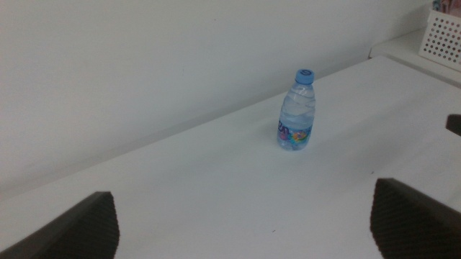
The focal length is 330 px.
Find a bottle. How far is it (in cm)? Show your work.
Pixel: (298, 107)
Opposite edges: (291, 149), (304, 69)
Span in the image = √((304 - 291)² + (149 - 69)²) = 81 px
Actual span ≈ 15.8 cm
Distance from the camera = focal length · actual span / span in the image = 330 · 15.8 / 81 = 64.4 cm
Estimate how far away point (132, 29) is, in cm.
58.6
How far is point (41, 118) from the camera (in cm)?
57.0
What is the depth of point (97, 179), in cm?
58.6
